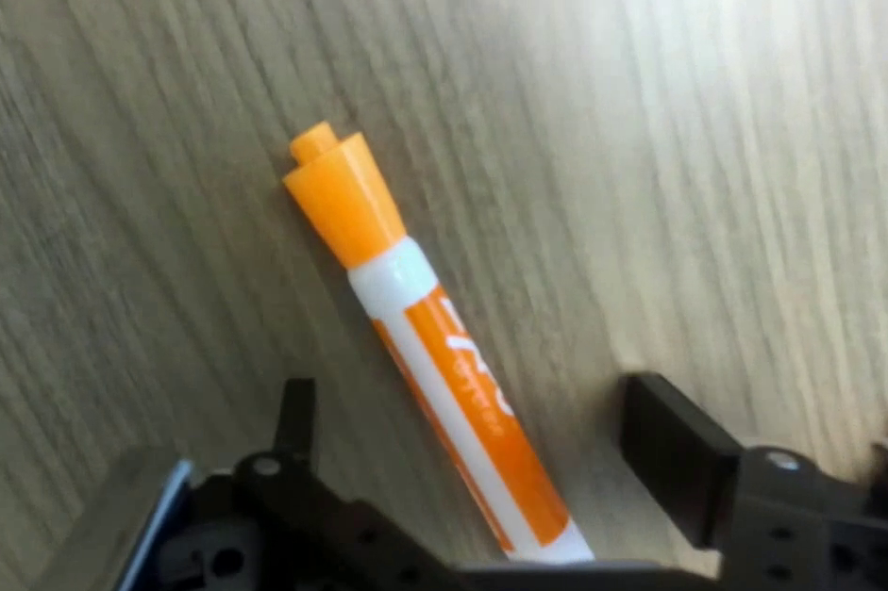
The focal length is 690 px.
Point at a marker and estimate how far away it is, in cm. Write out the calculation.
Position in the image: (448, 377)
Opposite edges: (400, 371), (468, 333)
Size in the image = sqrt((468 - 400)^2 + (371 - 333)^2) = 78 px
Actual size: about 1.8 cm
Depth = focal length * actual size / size in the image = 690 * 1.8 / 78 = 15.9 cm
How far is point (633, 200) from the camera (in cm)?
15.3
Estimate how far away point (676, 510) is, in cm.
14.3
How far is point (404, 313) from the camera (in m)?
0.155
